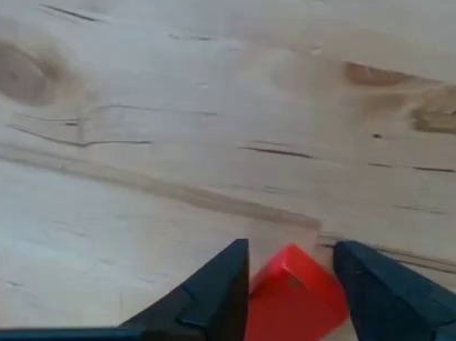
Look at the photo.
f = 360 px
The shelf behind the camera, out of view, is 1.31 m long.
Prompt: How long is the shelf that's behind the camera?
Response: 1.31 m

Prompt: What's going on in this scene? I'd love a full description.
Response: A camera looks down at a light wooden surface with knots, cracks and grain lines. At the bottom edge, two dark gripper fingers sit on either side of a bright red, block-like object. The rest of the surface looks empty.

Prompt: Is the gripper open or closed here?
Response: Open, with a gap between its fingers

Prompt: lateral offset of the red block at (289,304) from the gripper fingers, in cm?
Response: About 0.5 centimeters to the left, I think.

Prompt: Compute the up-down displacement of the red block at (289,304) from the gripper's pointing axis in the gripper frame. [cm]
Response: A correction of 0.7 centimeters down.

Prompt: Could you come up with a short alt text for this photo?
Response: Dark gripper fingers on either side of a bright red object above a pale wooden surface.

